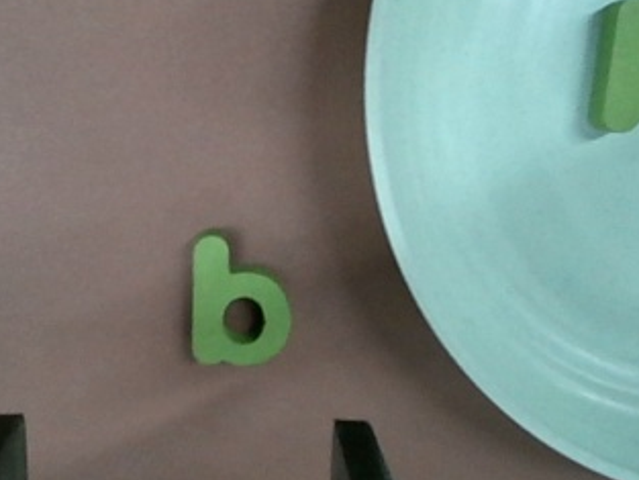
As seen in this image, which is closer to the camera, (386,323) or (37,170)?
(37,170)

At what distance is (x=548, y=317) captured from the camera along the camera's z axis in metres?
0.20

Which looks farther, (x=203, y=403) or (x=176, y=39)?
(x=203, y=403)

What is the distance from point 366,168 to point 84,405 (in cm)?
9.5

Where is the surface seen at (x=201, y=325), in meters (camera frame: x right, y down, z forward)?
(-0.030, 0.021, 0.196)

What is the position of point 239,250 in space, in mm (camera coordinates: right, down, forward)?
(-20, 2, 201)

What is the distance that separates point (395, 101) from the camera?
17.6cm

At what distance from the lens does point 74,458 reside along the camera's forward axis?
0.677 feet

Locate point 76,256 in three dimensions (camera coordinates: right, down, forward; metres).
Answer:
(-0.061, 0.004, 0.195)

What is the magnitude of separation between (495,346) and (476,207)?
0.109 feet

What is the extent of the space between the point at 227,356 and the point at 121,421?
3.5 centimetres

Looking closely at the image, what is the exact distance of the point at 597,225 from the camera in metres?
0.20

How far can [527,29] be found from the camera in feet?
0.63

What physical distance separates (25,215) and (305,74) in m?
0.08

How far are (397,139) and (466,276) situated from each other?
3.9 cm

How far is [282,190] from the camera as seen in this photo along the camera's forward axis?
0.651 feet

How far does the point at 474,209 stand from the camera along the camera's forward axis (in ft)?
0.65

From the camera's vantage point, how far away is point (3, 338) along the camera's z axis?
7.75 inches

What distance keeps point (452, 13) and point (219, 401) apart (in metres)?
0.11

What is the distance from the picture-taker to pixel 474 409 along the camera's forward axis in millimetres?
218
